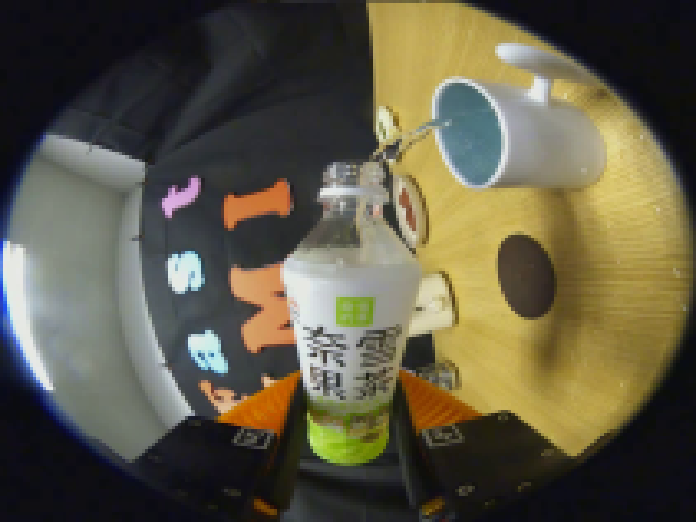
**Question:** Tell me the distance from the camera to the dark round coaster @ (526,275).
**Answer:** Roughly 19.0 cm

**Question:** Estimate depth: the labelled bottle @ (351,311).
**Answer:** Roughly 7.9 cm

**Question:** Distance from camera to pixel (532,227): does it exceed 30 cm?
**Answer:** No

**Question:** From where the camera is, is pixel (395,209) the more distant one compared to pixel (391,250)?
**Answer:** Yes

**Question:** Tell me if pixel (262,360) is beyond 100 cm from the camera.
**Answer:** No

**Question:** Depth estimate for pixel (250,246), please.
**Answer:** Roughly 80.3 cm

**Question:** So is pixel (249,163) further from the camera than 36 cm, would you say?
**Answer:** Yes

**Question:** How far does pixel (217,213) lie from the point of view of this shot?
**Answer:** Roughly 84.6 cm

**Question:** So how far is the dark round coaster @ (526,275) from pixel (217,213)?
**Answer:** Roughly 99.6 cm

